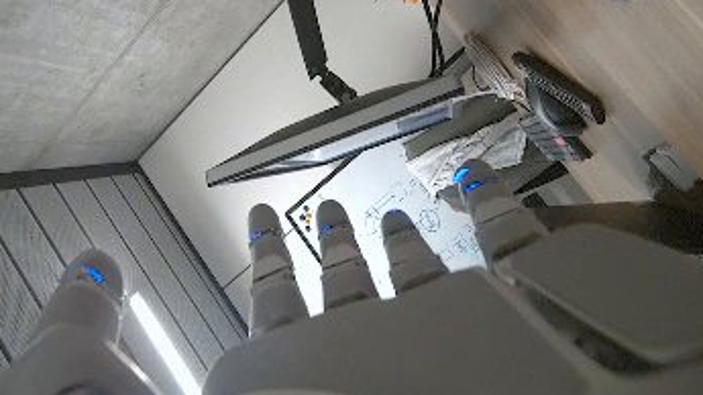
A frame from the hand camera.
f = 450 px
The camera is separated from the spot at pixel [86, 227] by 1.87 m.
The spot at pixel [174, 13] sits 1.70 m from the camera.
The additional distance from the camera to the spot at pixel [109, 167], beyond the spot at pixel [589, 182], is 1.18 m.
